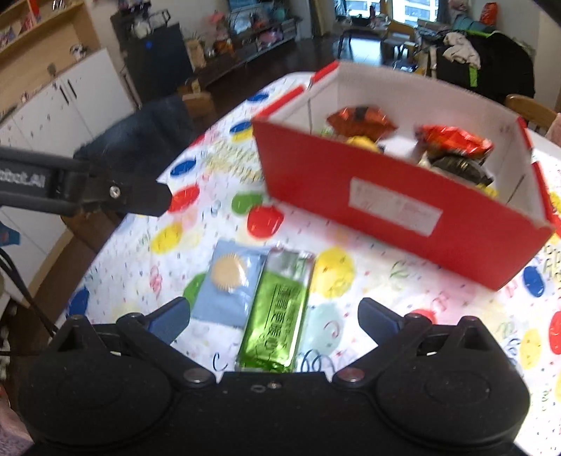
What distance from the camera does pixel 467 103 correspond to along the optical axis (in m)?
0.242

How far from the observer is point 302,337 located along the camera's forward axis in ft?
0.686

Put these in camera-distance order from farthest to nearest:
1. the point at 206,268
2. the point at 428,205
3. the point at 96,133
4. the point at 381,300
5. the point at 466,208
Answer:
the point at 96,133 > the point at 206,268 > the point at 381,300 > the point at 428,205 > the point at 466,208

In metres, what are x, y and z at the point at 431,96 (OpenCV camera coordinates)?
(0.212, -0.194, 0.271)

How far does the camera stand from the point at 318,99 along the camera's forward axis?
0.305 meters

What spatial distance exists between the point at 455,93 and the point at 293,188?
26.1 cm

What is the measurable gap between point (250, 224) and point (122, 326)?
22.0 cm

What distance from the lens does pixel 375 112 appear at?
0.958 ft

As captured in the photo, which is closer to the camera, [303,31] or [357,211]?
[357,211]

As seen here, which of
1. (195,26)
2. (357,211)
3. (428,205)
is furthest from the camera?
(195,26)

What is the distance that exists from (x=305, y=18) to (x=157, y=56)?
3165 millimetres

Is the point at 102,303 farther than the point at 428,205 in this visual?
Yes

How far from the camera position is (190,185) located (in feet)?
1.142

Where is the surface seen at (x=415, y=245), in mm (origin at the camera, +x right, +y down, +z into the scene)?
(132, 6, 221)

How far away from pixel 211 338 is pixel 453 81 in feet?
6.565

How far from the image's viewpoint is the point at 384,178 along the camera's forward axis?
0.184 metres

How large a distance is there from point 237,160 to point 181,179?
0.285 ft

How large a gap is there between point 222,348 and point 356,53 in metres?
3.830

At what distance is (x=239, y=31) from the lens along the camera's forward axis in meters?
2.568

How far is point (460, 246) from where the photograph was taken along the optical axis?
18.4 centimetres

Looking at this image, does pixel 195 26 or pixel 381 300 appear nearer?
pixel 381 300

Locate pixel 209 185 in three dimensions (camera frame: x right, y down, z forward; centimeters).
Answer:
(-8.8, -7.2, 33.8)

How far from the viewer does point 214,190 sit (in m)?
0.330
